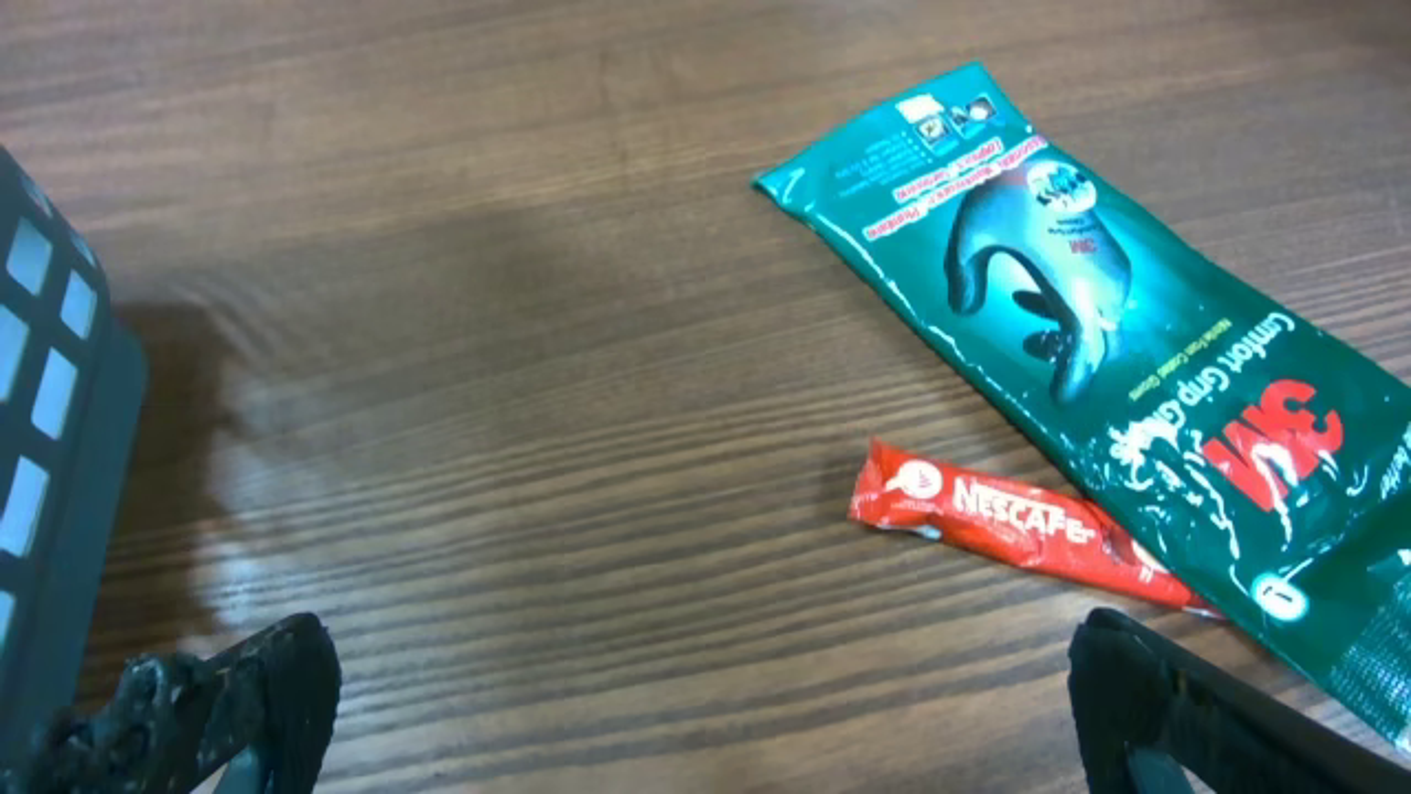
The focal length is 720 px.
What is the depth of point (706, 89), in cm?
36.4
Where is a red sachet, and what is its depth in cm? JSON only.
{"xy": [1037, 528], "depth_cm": 24.5}
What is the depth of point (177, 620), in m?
0.230
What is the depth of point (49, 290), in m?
0.216
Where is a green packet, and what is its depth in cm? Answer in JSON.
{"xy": [1222, 422], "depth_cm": 26.2}
